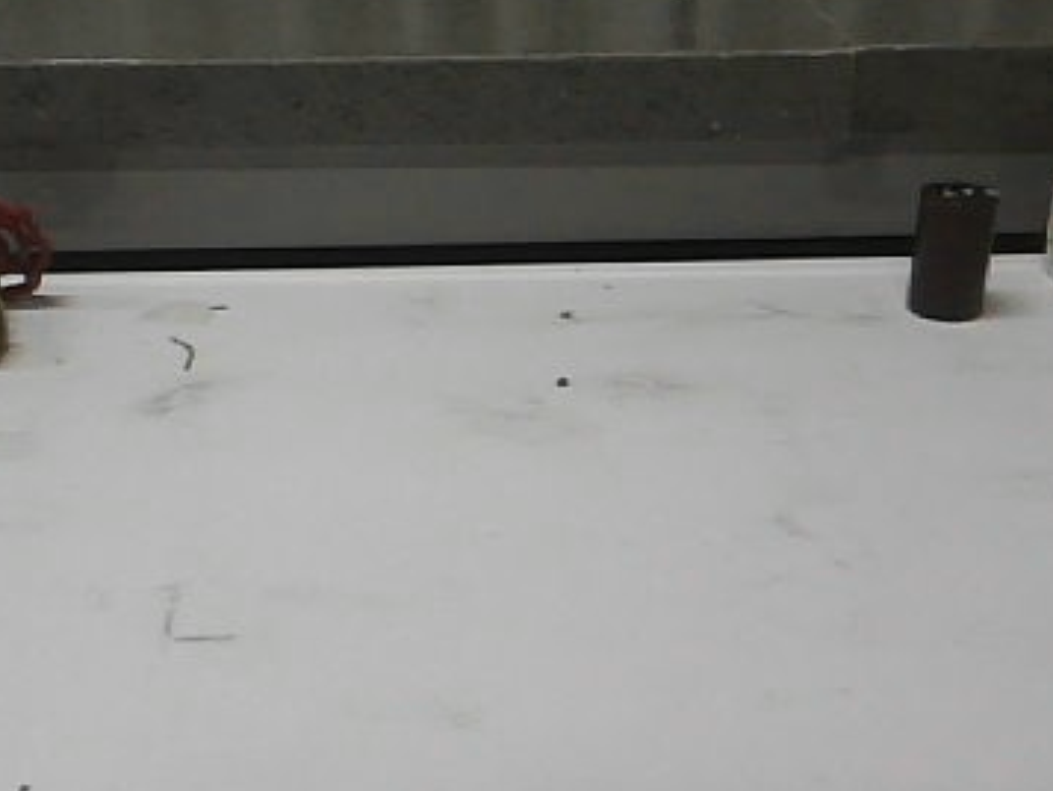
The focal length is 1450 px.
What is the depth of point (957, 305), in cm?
58.6
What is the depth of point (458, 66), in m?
0.622
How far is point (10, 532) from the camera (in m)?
0.456
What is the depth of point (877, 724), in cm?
36.7
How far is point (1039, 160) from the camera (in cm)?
65.4
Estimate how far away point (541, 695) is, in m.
0.380
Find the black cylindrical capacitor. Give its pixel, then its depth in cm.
(954, 225), 57.6 cm
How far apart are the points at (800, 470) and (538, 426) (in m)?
0.094
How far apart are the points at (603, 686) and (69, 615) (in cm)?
15.4
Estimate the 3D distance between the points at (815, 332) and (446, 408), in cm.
16.1
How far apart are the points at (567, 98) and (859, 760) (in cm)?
34.6
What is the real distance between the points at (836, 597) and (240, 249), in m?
0.348
